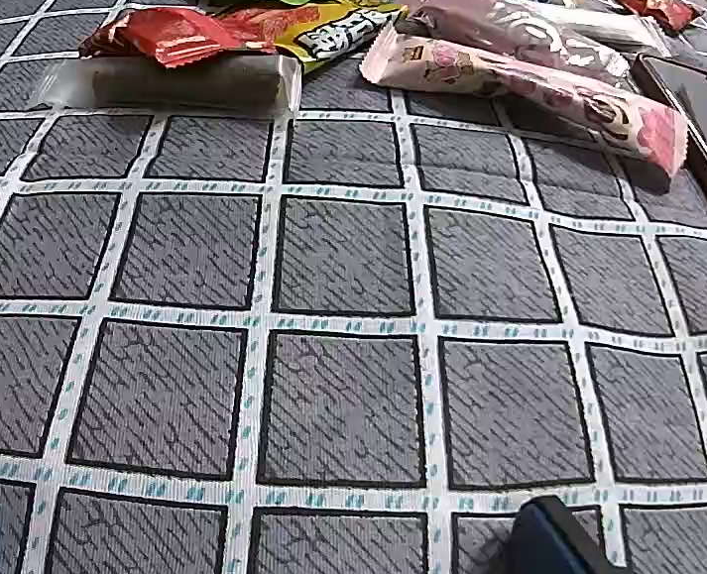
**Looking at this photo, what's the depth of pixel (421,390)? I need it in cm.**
13.4 centimeters

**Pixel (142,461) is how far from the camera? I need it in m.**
0.115 meters

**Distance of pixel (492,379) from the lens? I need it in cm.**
13.8 centimeters

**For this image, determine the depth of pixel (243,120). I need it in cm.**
19.4 centimeters

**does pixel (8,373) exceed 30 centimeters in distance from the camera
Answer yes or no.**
no

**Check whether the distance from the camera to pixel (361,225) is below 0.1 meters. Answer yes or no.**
no

